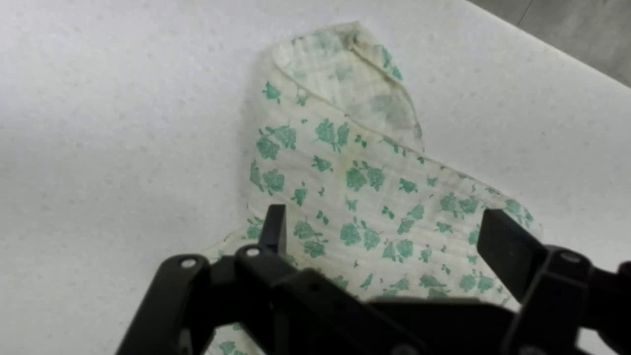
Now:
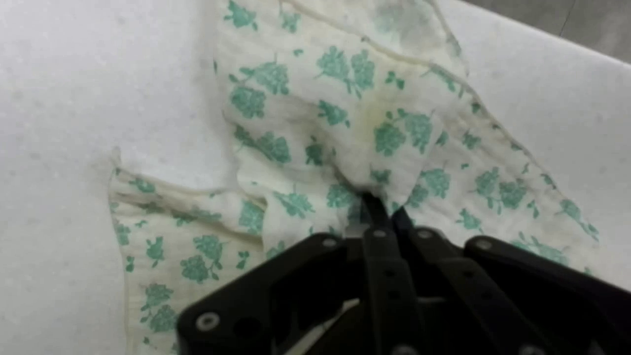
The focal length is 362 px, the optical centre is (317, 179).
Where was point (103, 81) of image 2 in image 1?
out of view
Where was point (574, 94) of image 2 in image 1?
[412, 14]
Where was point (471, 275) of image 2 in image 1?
on the gripper
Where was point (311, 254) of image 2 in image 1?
on the gripper
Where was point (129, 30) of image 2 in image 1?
out of view
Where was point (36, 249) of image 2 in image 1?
out of view
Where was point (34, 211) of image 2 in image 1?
out of view
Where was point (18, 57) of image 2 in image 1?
out of view
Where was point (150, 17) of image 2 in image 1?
out of view
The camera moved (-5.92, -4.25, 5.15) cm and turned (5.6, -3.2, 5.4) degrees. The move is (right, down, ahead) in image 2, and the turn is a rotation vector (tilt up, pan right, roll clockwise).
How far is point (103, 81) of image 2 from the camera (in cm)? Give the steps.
Same point in image 1: out of view, so can't triangulate
Estimated depth ≈ 15.6 cm
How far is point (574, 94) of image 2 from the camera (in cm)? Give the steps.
Same point in image 1: (412, 14)
Lens distortion: small
With the camera's turn undone = (412, 14) rotated by (-5.6, 3.2, -5.4) degrees = (416, 44)
Parallax in x = 416 − 574 = -158 px
Pixels from centre = 416 − 317 = 99 px
Depth = (focal length × move right − pixels from centre × move ahead) ÷ parallax = (362 × (-5.92) − 99 × 5.15) ÷ (-158) = (-2143.04 − 509.85) ÷ (-158) = -2652.89 ÷ (-158) = 16.8 cm
